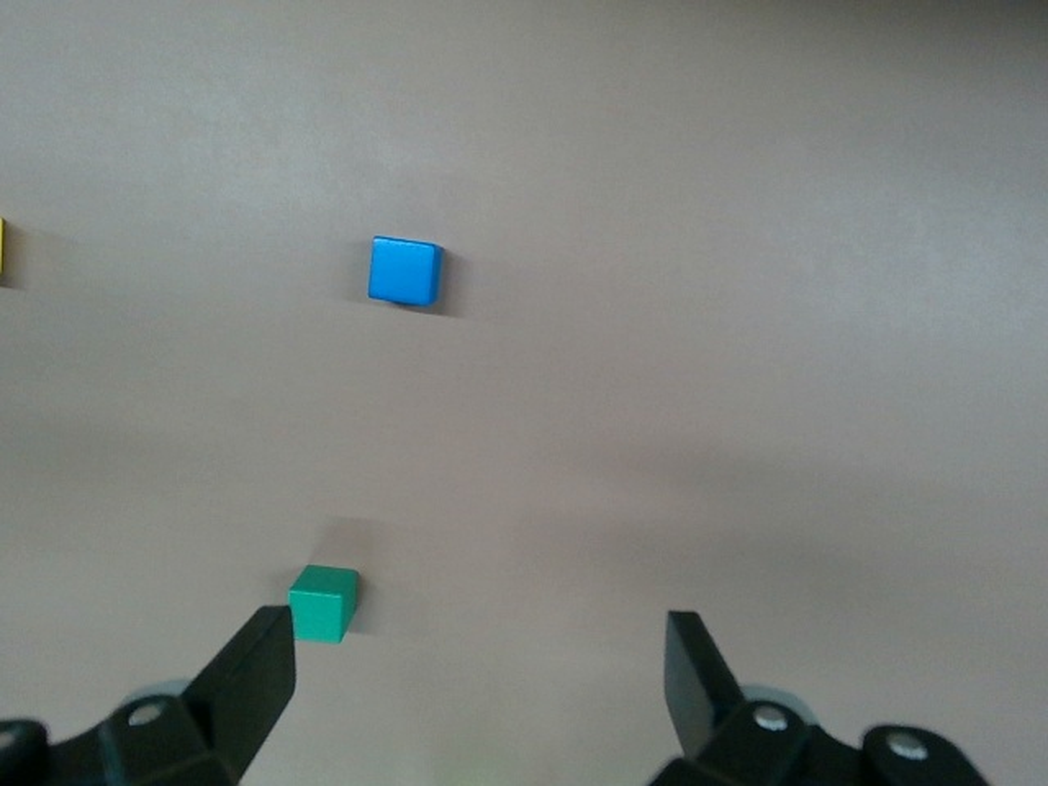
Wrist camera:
camera to the blue block @ (x=405, y=266) distance pls
[mm]
=> 509
Give your best guess for how wide the blue block @ (x=405, y=266) is. [mm]
=> 56
